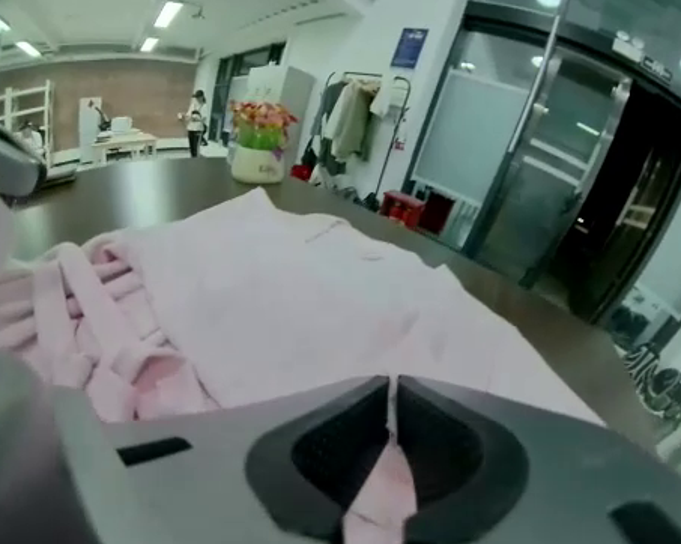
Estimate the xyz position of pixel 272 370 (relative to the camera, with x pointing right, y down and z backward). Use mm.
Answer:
(-46, 64, -145)

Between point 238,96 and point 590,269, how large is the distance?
6763 mm

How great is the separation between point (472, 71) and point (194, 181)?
101.89 inches

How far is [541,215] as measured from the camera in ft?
4.968

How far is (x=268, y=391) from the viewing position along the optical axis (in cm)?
13.3

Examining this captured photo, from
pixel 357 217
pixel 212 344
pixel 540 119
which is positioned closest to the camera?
pixel 212 344

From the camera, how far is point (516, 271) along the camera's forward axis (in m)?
1.829

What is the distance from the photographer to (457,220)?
7.081 ft

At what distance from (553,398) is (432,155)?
2.506 metres

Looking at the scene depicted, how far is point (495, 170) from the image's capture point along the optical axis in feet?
5.616

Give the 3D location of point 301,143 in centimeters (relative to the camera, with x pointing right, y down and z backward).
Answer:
(-57.9, -171.0, -285.2)

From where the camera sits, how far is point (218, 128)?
4.866 m

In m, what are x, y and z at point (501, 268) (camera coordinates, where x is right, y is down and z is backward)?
(1.623, -0.034, -1.928)

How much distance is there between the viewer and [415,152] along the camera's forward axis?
7.100ft

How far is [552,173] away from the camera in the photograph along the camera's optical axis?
133.9 cm

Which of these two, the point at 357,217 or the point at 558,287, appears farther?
the point at 558,287

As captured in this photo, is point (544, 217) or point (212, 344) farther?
point (544, 217)

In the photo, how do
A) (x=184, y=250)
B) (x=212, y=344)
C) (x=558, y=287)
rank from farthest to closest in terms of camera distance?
(x=558, y=287)
(x=184, y=250)
(x=212, y=344)

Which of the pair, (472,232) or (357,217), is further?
(472,232)

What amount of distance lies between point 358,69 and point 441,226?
2.001 m

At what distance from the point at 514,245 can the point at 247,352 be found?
2.395m

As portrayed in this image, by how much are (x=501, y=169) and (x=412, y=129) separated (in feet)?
3.103

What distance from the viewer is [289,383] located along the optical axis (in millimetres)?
139
